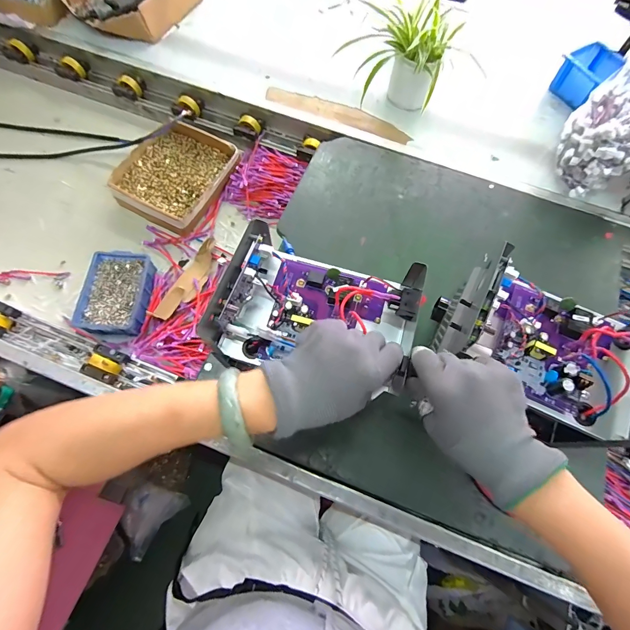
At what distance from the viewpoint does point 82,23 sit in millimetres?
804

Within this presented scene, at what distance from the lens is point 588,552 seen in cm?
24.3

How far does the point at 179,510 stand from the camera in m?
1.12

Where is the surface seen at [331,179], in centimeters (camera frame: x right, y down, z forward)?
(3.2, -25.7, 66.4)

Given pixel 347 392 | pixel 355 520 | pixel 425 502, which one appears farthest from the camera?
pixel 355 520

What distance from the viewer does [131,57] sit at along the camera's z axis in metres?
0.79

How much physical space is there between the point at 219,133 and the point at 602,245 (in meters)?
0.79

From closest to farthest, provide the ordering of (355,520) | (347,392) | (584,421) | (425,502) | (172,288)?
(347,392), (584,421), (425,502), (355,520), (172,288)

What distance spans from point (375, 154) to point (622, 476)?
699 millimetres

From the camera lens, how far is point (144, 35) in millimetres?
787

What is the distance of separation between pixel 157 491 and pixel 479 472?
3.790ft

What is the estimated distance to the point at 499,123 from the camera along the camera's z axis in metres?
0.76

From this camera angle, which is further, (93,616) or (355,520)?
(93,616)

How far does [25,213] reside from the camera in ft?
2.40

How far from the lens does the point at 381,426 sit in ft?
1.67

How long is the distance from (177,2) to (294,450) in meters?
0.98

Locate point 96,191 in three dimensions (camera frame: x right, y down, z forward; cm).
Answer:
(-44.4, -25.2, 73.5)

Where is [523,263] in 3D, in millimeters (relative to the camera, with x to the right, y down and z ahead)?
(352, -87, 578)

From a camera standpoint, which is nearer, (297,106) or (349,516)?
(349,516)

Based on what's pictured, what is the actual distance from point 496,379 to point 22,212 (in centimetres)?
90.7

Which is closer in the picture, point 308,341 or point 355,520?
point 308,341

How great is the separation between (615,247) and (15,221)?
1.15 meters

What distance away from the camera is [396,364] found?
12.64 inches
